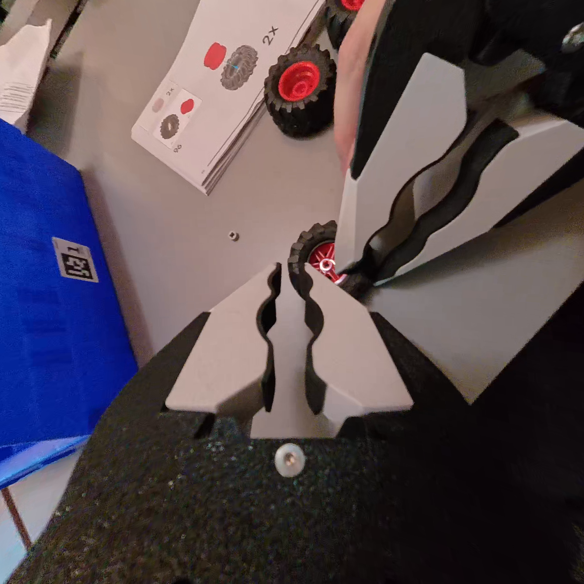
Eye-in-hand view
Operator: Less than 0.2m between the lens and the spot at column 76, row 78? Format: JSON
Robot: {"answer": false}
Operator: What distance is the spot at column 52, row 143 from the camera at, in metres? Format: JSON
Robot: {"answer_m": 0.302}
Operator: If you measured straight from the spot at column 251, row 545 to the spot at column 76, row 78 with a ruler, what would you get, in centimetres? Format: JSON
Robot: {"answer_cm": 47.6}
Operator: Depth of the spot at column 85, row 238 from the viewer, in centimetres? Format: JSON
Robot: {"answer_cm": 23.9}
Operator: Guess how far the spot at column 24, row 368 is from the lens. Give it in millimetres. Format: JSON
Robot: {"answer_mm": 147}
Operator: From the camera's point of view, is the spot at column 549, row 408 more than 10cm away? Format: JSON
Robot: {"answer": true}
